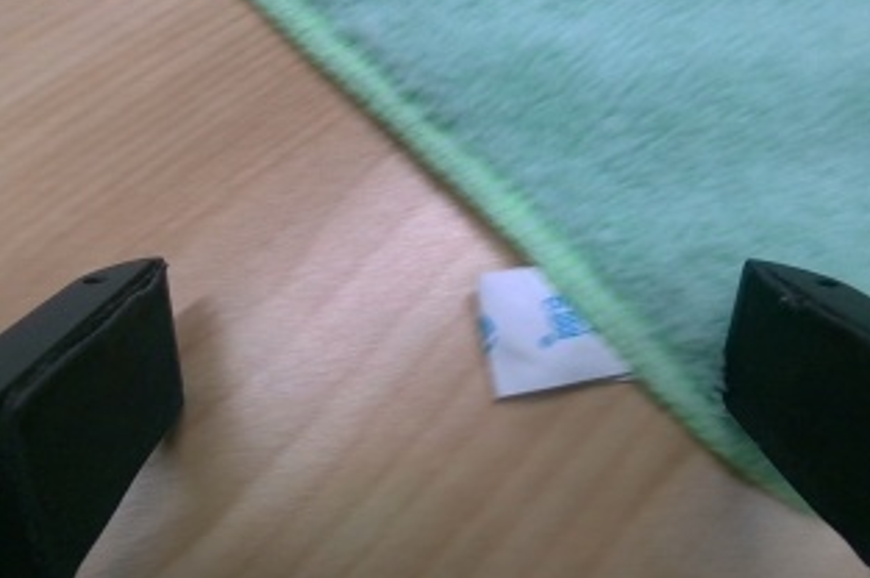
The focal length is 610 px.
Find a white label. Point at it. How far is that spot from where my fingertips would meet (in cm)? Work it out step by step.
Where the fingertips would meet: at (465, 305), depth ≈ 11.2 cm
White label: at (546, 337), depth ≈ 10.3 cm
Forward = object depth - fingertip depth = 10.3 - 11.2 = -0.9 cm
Right of the fingertips ≈ 1.3 cm
Down from the fingertips ≈ 0.5 cm
Total distance = √(forward² + right² + down²) = √((-0.9)² + 1.3² + 0.5²) = 1.7 cm
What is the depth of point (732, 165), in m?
0.114
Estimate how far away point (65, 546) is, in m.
0.065
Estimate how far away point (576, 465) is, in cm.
9.8
